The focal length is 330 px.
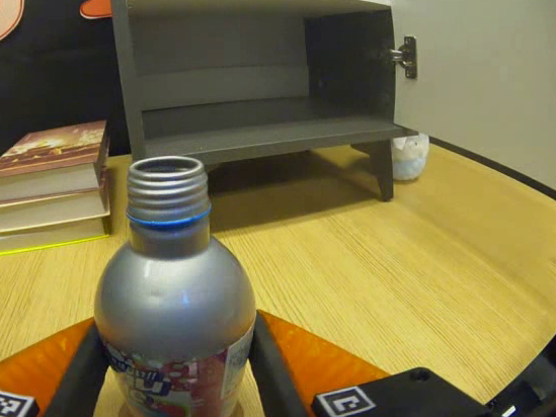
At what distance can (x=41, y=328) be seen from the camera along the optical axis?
24.4 centimetres

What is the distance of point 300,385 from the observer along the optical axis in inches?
3.62

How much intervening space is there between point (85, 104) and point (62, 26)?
0.232 m

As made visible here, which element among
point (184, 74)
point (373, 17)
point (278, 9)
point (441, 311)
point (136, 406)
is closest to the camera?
point (136, 406)

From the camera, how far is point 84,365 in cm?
8.8

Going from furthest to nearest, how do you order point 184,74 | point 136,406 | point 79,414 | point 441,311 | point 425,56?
point 184,74, point 425,56, point 441,311, point 136,406, point 79,414

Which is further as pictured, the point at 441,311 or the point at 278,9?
the point at 278,9

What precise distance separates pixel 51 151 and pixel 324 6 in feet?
1.555

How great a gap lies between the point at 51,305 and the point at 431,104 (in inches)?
20.21

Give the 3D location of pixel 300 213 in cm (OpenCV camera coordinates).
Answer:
(3.3, 0.8, 47.8)

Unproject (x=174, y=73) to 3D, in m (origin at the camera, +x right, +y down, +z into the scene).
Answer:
(-0.172, -0.272, 0.513)

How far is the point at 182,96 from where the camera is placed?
542 mm

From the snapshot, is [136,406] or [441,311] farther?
[441,311]

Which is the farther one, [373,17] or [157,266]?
[373,17]

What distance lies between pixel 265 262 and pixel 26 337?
0.276 m

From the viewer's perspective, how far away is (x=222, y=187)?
0.543 m

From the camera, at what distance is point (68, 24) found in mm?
518

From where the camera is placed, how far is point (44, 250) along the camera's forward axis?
0.360 metres

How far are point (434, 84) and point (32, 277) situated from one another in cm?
56.0

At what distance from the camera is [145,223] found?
0.091m

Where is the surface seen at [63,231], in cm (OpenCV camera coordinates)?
(-28.7, 4.3, 37.6)

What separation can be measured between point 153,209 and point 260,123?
0.365 metres

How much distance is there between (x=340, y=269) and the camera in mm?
366
